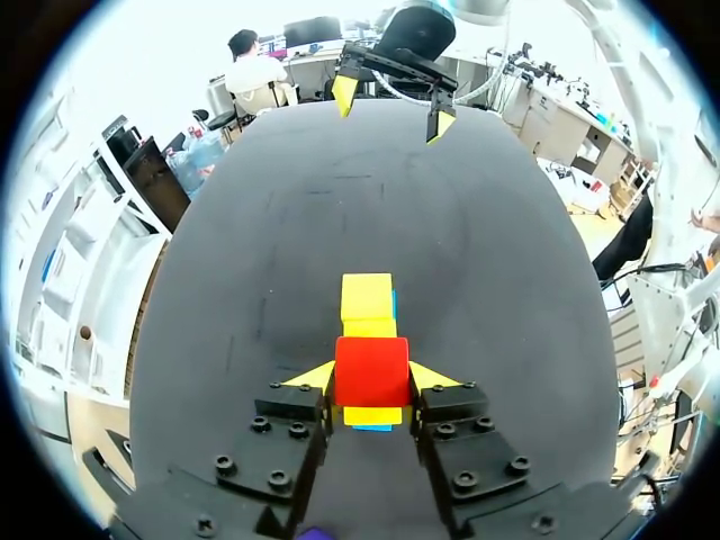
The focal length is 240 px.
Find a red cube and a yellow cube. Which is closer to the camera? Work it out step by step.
Red cube: at (371, 371), depth ≈ 10.2 cm
Yellow cube: at (367, 298), depth ≈ 14.2 cm
Comparison: 10.2 < 14.2
Answer: red cube
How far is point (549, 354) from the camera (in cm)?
20.0
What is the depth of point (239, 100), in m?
1.27
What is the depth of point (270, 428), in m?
0.06
